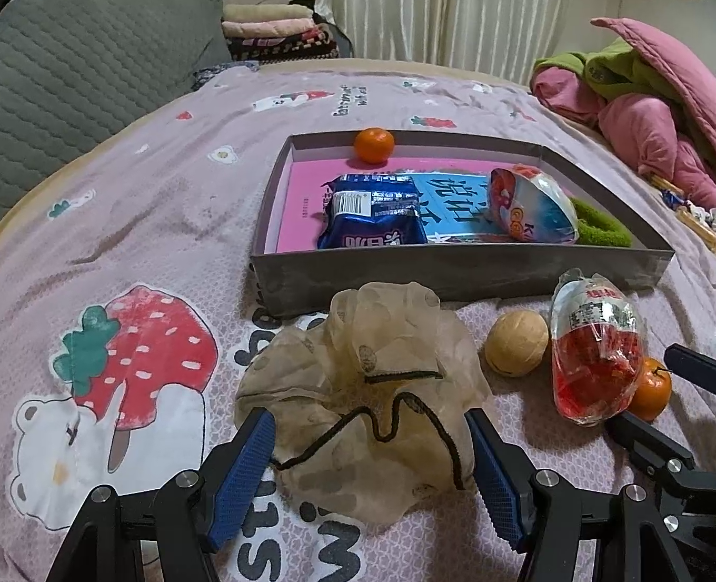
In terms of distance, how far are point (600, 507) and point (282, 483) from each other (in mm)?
106

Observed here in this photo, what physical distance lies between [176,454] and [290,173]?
25.8 centimetres

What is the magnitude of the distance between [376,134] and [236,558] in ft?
1.088

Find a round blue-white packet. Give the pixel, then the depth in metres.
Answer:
[534, 211], 0.173 metres

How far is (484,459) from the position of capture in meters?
0.083

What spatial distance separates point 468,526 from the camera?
0.090 metres

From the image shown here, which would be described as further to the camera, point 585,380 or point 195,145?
point 195,145

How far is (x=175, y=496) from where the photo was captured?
6.0 cm

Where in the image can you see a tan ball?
(516,343)

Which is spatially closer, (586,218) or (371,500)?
(371,500)

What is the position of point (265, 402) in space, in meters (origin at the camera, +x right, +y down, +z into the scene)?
(-0.034, 0.039, 0.108)

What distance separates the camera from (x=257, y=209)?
24.5 centimetres

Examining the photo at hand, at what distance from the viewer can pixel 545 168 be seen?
32.4 centimetres

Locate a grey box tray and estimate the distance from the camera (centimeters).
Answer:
(460, 272), 15.7 centimeters

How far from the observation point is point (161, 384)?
0.409 ft

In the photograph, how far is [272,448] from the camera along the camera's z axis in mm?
102

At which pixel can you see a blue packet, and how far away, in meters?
(371, 214), 0.181 meters

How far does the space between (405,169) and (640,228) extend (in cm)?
23.1

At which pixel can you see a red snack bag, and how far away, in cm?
(595, 351), 10.4 cm

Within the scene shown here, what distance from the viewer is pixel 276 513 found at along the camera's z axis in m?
0.094

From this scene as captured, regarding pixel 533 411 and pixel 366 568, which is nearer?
pixel 366 568

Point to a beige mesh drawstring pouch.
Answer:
[371, 388]

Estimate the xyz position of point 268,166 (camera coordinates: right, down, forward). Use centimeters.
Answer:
(-9.1, -12.9, 30.7)
